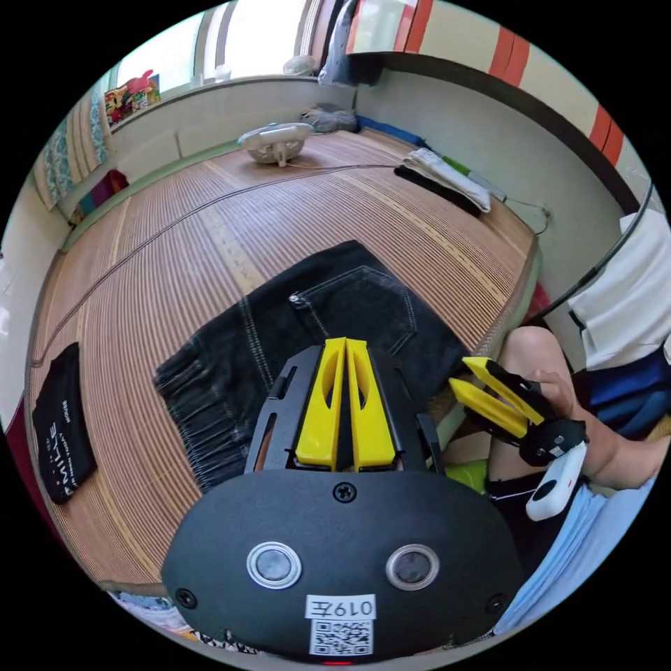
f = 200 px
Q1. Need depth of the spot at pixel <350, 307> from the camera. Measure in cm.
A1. 28.7 centimeters

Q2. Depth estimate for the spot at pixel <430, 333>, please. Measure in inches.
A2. 11.4 inches

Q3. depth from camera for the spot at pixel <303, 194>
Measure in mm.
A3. 485 millimeters

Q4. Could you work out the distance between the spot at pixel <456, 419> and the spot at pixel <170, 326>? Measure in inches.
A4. 21.6 inches

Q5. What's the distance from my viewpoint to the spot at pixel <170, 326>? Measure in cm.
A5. 26.8 centimeters

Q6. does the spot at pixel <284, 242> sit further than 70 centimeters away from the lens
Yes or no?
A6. No

